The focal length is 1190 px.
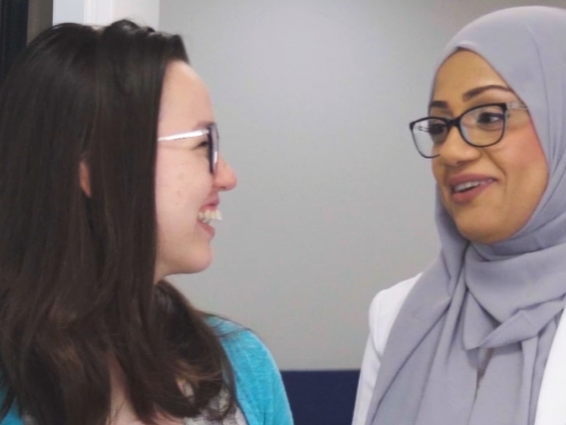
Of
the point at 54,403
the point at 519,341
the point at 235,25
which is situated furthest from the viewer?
the point at 235,25

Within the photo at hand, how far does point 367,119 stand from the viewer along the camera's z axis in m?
5.11

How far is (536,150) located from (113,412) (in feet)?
1.95

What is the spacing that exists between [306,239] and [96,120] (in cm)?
373

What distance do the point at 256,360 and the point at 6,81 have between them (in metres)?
0.42

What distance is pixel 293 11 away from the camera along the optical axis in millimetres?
4994

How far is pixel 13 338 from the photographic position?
123cm

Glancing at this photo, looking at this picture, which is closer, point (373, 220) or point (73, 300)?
point (73, 300)

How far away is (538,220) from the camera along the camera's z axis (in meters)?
1.47

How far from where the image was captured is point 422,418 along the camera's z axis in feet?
4.88

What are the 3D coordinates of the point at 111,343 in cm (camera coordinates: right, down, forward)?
(-18, 14, 126)

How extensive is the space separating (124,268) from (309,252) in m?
3.73

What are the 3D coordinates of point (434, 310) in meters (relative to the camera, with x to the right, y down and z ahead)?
(0.20, 0.13, 1.58)

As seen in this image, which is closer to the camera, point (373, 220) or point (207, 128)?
point (207, 128)

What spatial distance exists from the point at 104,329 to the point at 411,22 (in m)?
4.15

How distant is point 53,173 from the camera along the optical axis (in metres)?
1.28

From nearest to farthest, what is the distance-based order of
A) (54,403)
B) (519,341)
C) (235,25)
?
(54,403) → (519,341) → (235,25)

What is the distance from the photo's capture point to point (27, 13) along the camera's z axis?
2247mm

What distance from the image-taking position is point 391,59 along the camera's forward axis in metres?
5.18

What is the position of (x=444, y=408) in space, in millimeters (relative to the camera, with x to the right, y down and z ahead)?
(203, 245, 1476)

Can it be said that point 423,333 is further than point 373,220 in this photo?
No

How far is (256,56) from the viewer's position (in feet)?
16.2

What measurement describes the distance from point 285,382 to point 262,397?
3.55 metres
